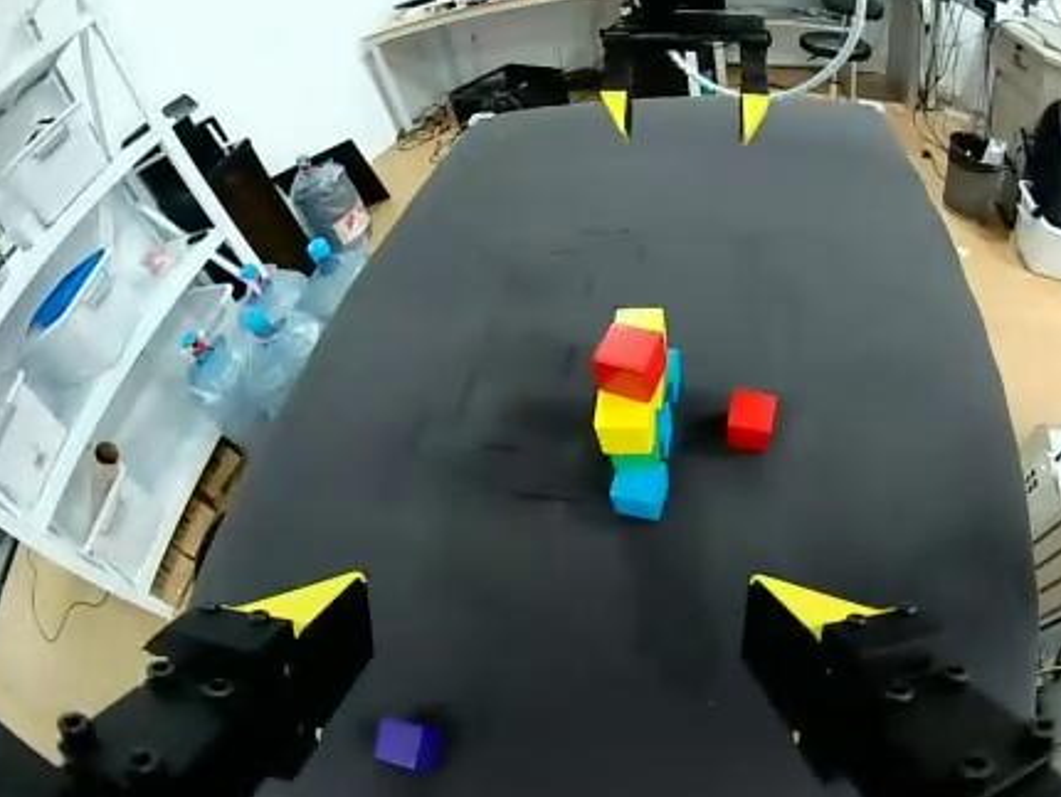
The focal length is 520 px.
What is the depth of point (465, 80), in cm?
304.0
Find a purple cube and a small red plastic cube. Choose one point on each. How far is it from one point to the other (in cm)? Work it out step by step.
Purple cube: pixel (408, 741), depth ≈ 25.3 cm
Small red plastic cube: pixel (753, 413), depth ≈ 33.4 cm
Gap across the image ≈ 29.7 cm
Depth gap = 33.4 − 25.3 = 8.1 cm
Distance = √(gap across the image² + depth gap²) = √(29.7² + 8.1²) = 30.8 cm
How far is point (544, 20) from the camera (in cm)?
259.2
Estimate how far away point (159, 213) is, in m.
1.468
